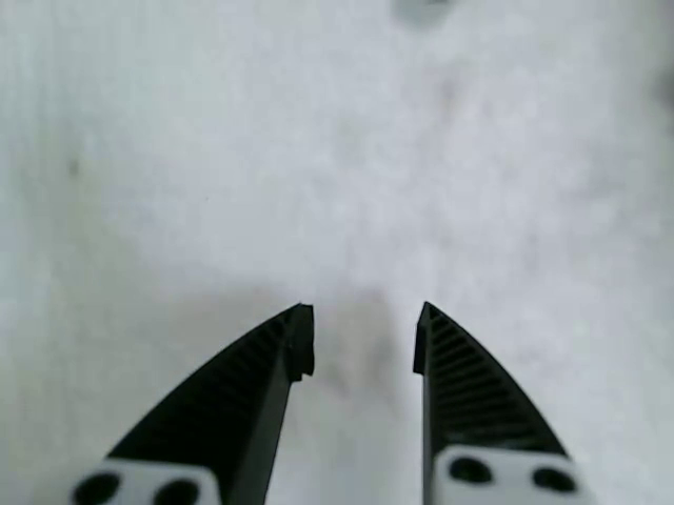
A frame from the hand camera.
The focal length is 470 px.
Please report the distance between the lens and the point at (483, 398).
a: 5 centimetres
b: 17 centimetres
c: 9 centimetres
c
Which is the far one, the point at (596, 259) or the point at (461, 490)?
a: the point at (461, 490)
b: the point at (596, 259)
b
Depth estimate for the point at (566, 175), please.
a: 3 centimetres
b: 6 centimetres
c: 14 centimetres
d: 1 centimetre
c
Which is farther from the spot the photo was taken from, the point at (53, 38) or the point at (367, 269)?
a: the point at (367, 269)
b: the point at (53, 38)
b
how far away is the point at (152, 203) from the camera in this shot
a: 22 centimetres
b: 43 centimetres
c: 15 centimetres
d: 30 centimetres
c
